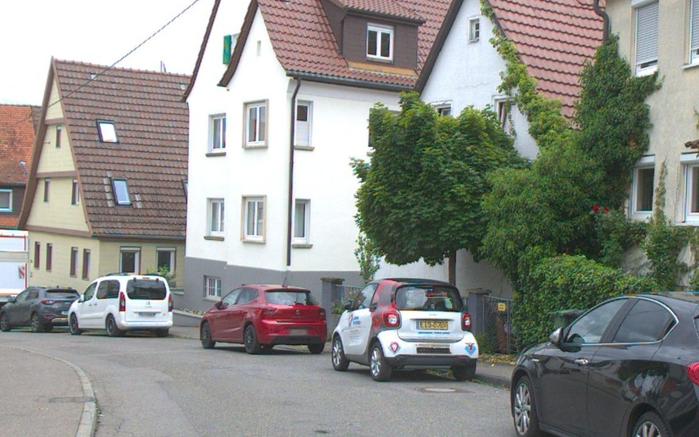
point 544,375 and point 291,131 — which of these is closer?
point 544,375

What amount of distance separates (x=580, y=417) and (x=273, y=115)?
945 inches

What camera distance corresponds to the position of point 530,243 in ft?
58.7

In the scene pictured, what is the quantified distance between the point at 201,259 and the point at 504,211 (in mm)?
20938

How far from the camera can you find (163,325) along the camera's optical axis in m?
30.4

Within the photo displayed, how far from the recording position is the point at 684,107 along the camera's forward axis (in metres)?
16.4

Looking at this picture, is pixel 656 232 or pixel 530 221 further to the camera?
pixel 530 221

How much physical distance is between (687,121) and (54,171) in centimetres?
3365

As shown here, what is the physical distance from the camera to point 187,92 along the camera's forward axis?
127ft

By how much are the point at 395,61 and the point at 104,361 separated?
676 inches

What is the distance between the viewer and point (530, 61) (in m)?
23.1

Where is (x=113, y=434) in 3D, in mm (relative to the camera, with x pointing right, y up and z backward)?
(-2295, -2002, -9946)

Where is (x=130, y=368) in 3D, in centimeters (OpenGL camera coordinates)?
(-378, -247, -1778)

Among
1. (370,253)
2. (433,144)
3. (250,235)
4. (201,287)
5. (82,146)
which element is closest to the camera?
(433,144)

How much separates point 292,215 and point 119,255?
12.2 m

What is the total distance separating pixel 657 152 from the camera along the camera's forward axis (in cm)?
1709

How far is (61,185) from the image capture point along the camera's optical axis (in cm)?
4426

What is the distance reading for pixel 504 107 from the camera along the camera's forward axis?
2389 centimetres

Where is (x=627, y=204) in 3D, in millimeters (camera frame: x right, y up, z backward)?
(4951, 234, -18071)

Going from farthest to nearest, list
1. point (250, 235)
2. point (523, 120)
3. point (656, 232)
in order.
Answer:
point (250, 235)
point (523, 120)
point (656, 232)

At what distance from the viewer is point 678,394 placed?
688cm

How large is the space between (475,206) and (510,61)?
3.98m

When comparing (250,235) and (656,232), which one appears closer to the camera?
(656,232)
